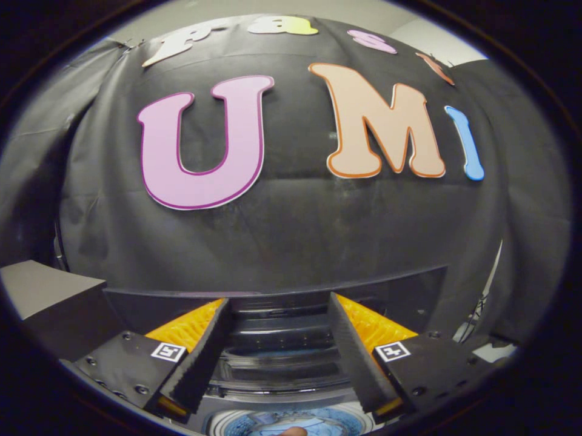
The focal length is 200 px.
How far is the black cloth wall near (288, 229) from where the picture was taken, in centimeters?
35.2 centimeters.
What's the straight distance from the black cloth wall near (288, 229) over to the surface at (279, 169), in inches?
4.8 inches.
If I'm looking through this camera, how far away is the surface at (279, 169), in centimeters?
33.4 centimeters.
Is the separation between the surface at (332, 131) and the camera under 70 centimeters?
Yes.
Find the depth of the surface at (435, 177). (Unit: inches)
14.2 inches.
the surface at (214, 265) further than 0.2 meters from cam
Yes.
